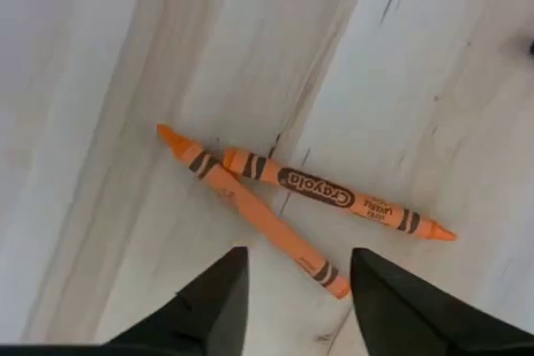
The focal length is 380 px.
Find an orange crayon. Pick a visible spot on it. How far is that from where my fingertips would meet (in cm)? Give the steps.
Where the fingertips would meet: at (309, 268), depth ≈ 10.9 cm
Orange crayon: at (243, 163), depth ≈ 13.1 cm
Ahead = object depth − fingertip depth = 13.1 − 10.9 = 2.2 cm
Right of the fingertips ≈ -2.1 cm
Down from the fingertips ≈ -3.3 cm
Total distance = √(ahead² + right² + down²) = √(2.2² + (-2.1)² + (-3.3)²) = 4.5 cm
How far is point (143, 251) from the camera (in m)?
0.141
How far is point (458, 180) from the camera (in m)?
0.143
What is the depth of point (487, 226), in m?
0.146
